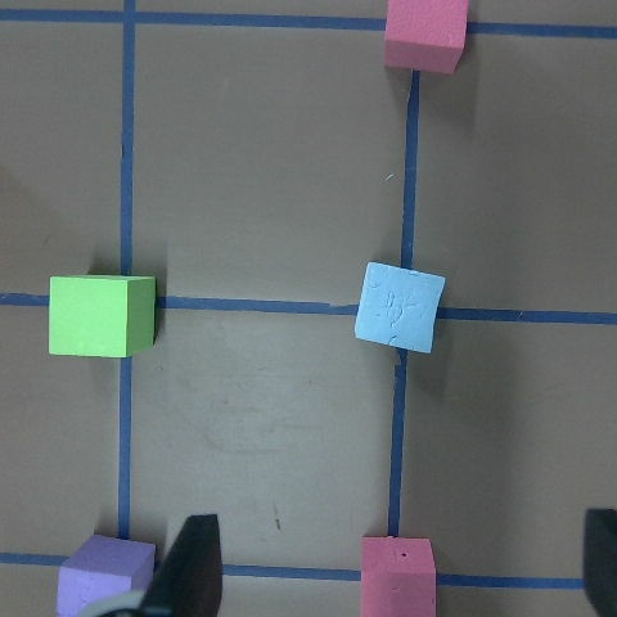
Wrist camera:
forward distance from the gripper tips along the approach axis to the resting blue block:
12 in.
the resting blue block lateral side vs the fingertips:
Right.
